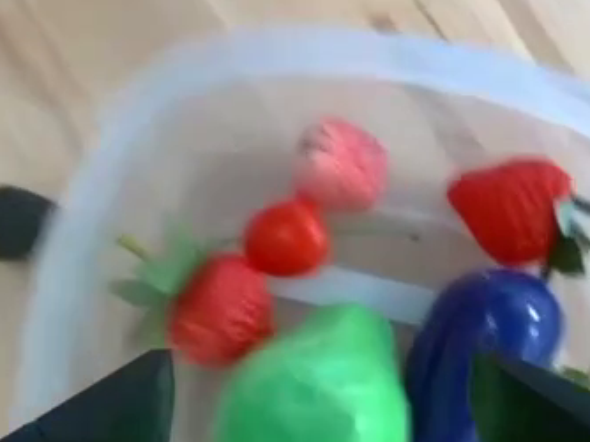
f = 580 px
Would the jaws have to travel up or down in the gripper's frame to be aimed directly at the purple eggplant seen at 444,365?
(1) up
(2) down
2

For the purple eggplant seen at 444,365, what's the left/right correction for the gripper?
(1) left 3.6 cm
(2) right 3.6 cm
2

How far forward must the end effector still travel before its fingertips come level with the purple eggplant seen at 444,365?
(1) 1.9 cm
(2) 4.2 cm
2

